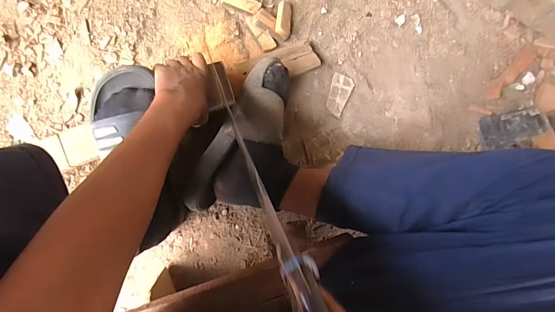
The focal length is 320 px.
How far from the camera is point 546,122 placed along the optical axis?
643 mm

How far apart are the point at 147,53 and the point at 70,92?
0.146 meters

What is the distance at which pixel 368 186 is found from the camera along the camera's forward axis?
0.397 meters

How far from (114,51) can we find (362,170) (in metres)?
0.448

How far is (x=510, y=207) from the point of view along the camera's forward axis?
0.328 m

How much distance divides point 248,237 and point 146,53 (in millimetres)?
363

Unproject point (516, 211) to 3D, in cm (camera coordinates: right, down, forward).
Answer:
(23.0, 5.3, 32.5)

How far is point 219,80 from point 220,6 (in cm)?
19.9

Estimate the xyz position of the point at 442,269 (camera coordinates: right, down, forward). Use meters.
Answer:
(0.169, 0.116, 0.342)

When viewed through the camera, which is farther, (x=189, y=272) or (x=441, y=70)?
(x=441, y=70)

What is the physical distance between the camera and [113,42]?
518 millimetres

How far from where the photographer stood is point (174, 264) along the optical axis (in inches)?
20.77

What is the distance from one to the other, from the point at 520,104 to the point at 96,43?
800 millimetres

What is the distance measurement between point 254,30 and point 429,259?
0.441 m

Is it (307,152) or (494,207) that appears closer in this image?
(494,207)

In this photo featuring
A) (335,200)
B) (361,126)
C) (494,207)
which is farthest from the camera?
(361,126)

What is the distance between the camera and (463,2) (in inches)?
25.02

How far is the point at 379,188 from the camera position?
391mm

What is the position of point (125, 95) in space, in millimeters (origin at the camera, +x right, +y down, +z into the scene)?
(-200, -79, 400)

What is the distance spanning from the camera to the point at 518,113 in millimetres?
617

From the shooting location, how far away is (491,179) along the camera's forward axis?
1.138 ft

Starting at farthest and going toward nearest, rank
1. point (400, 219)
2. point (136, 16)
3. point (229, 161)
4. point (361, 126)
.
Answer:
1. point (361, 126)
2. point (136, 16)
3. point (229, 161)
4. point (400, 219)

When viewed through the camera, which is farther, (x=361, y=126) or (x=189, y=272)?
(x=361, y=126)
